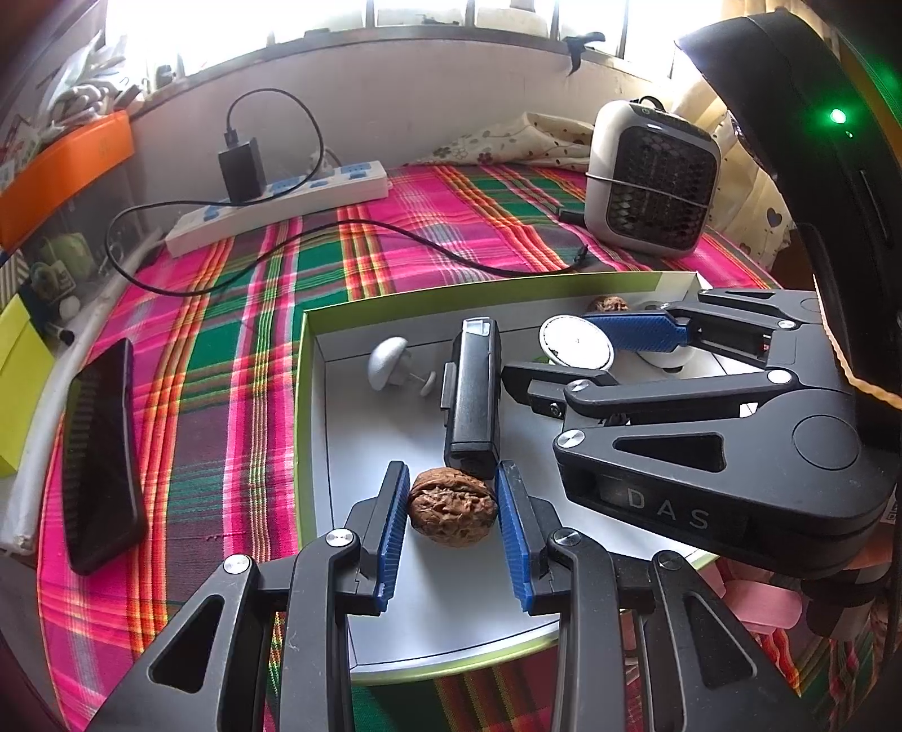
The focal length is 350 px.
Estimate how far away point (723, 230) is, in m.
0.513
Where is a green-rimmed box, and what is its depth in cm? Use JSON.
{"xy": [452, 616], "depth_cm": 10.0}
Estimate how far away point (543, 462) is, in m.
0.139
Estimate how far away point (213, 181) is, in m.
0.350
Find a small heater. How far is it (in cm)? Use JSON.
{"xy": [653, 164], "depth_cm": 19.6}
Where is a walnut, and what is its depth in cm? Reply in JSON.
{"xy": [452, 507], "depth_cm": 10.2}
